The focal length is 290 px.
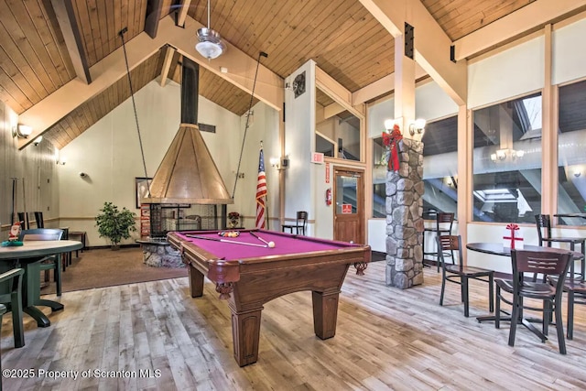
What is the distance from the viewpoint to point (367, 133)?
7.15 meters

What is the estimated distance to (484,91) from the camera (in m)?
5.05

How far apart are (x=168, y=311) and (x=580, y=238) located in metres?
5.28

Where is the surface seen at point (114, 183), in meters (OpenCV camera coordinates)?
(-4.82, -0.32, 7.89)

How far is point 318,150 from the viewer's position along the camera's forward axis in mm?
6465

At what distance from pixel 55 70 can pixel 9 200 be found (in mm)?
2018

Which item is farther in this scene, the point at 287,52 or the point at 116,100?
the point at 116,100

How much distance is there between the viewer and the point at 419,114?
20.0 ft

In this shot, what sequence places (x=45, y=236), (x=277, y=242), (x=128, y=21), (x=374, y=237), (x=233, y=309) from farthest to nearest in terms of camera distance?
(x=374, y=237) > (x=128, y=21) > (x=45, y=236) > (x=277, y=242) > (x=233, y=309)

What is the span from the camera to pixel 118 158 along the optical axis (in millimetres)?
7918

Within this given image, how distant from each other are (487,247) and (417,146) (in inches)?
77.0

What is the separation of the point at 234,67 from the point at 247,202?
12.9 ft

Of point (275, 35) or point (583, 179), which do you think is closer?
point (583, 179)

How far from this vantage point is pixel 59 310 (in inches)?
131

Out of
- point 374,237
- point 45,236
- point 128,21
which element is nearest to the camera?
point 45,236

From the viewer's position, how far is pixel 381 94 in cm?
651

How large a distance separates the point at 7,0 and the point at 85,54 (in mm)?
1789

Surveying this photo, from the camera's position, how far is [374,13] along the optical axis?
4.09 meters

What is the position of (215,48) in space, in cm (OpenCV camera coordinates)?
(-113, -214, 425)

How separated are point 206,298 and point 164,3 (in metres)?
5.03

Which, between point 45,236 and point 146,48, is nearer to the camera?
point 45,236

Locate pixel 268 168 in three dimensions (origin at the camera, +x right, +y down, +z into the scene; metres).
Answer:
(-0.65, -0.74, 7.84)

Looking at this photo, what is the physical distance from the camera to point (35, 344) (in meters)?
2.52
